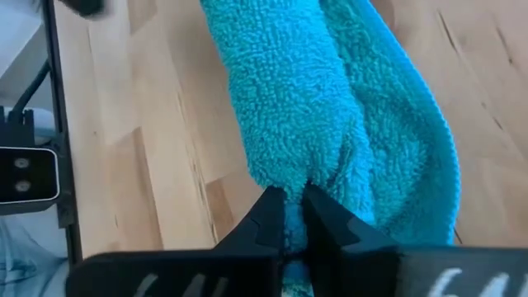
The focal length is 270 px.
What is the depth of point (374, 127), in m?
0.103
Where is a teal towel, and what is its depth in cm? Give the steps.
Pixel: (318, 178)
Edges: (243, 146), (431, 91)
Size in the image = sqrt((431 - 243)^2 + (146 - 91)^2) = 196 px
Real size: about 7.2 cm
Distance = focal length * real size / size in the image = 270 * 7.2 / 196 = 9.9 cm
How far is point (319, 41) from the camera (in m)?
0.110
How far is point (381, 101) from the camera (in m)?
0.102
